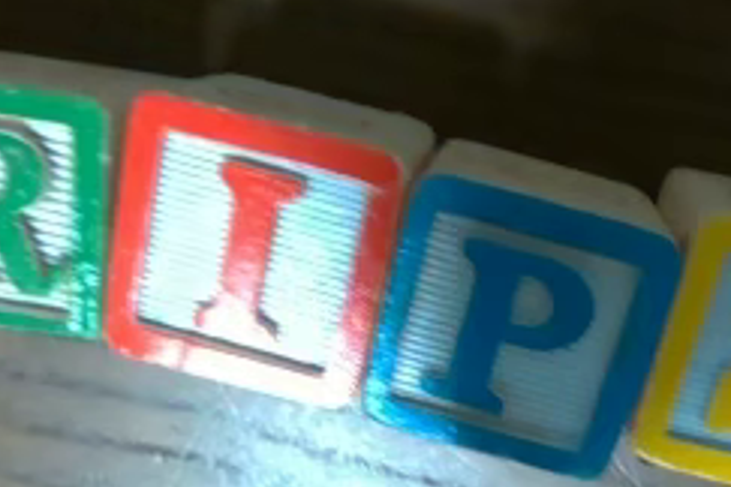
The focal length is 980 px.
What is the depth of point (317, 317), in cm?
10.9
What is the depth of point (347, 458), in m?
0.149
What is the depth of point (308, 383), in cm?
11.2
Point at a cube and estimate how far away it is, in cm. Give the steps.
Pixel: (533, 278)
Edge pixels: (393, 273), (654, 345)
Size in pixels = √((654 − 393)² + (345 − 273)²) = 271 px
Actual size ≈ 2.9 cm
Depth = focal length × actual size ÷ size in pixels = 980 × 2.9 ÷ 271 = 10.5 cm
